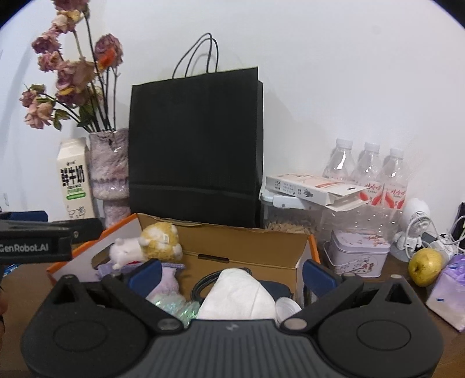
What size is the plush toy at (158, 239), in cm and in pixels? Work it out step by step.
Physical span ≈ 5.1 cm
Opposite edges: (154, 223), (163, 261)
Apparent span = √((163 - 154)² + (261 - 223)²) = 39 px
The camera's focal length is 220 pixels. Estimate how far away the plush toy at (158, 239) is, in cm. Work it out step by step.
Distance from the camera = focal length · physical span / apparent span = 220 · 5.1 / 39 = 28.8 cm
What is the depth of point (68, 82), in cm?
24.7
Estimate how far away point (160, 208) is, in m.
0.39
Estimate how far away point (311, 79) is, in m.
0.35
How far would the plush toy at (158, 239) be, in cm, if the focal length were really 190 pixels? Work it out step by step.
Distance from the camera = focal length · physical span / apparent span = 190 · 5.1 / 39 = 24.8 cm
